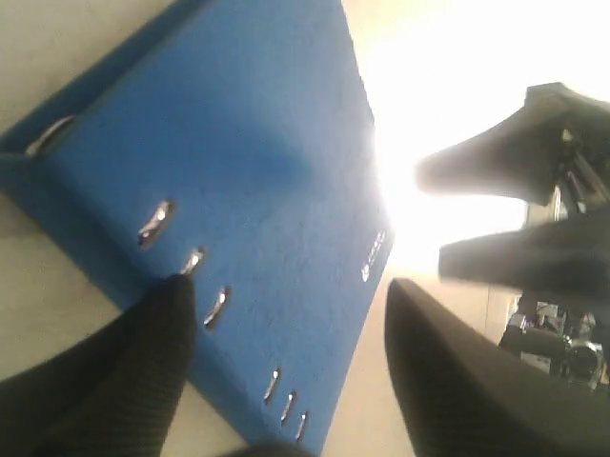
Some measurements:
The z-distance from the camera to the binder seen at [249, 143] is 15.2 cm.
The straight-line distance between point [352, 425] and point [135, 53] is 26.5 cm.
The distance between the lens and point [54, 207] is 10.3 cm.
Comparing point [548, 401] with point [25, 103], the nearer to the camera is point [548, 401].
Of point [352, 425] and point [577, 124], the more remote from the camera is point [352, 425].
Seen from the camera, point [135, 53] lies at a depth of 11.8 cm.
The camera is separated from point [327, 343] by 20.0 cm.
